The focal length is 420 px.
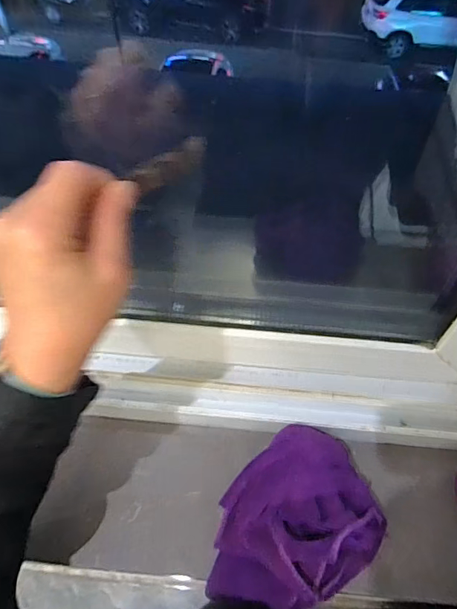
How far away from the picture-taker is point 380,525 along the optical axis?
0.324 m

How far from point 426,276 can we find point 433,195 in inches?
6.06

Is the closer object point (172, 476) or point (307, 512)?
point (307, 512)

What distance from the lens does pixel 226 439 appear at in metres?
0.399

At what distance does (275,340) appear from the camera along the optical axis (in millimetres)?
431

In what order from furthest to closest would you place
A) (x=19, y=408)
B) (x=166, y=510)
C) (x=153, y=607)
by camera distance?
(x=153, y=607), (x=166, y=510), (x=19, y=408)

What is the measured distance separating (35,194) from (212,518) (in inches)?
11.62

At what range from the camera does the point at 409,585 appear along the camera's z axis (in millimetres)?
334

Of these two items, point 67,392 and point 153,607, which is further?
point 153,607

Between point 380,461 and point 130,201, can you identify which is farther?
point 380,461

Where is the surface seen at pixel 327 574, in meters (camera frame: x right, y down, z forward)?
(0.079, 0.215, 0.316)

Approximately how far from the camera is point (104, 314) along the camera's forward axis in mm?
235

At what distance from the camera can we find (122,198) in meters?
0.243

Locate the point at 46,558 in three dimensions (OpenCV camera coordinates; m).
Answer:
(-0.151, 0.211, 0.348)

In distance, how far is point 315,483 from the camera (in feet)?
1.078

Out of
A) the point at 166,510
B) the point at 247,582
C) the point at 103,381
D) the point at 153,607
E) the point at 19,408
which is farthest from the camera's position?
the point at 153,607

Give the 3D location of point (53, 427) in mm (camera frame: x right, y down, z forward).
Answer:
(-109, 77, 266)

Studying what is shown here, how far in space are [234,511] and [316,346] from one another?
17.8cm

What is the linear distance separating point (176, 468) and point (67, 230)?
10.28 inches

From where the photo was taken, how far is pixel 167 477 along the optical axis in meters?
0.388

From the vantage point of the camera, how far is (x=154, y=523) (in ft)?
1.204

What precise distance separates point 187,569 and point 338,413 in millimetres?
189

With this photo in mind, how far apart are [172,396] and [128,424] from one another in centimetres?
5.0
